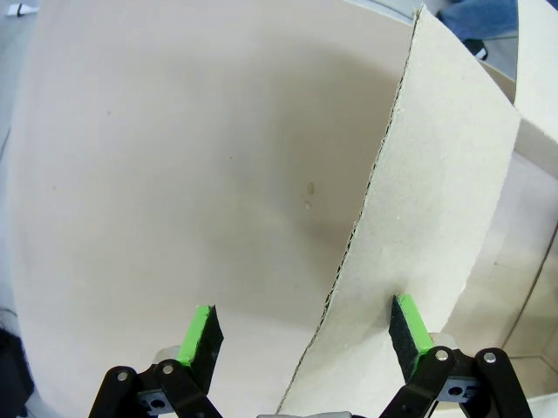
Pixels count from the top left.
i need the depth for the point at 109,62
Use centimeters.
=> About 23.2 centimetres
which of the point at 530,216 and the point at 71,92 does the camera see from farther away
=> The point at 530,216
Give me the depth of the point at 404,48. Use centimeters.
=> About 24.0 centimetres
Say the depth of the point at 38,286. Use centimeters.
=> About 28.2 centimetres
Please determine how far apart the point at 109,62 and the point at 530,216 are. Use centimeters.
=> About 46.7 centimetres
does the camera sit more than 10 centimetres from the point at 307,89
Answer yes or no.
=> Yes
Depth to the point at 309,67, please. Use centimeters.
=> About 24.3 centimetres
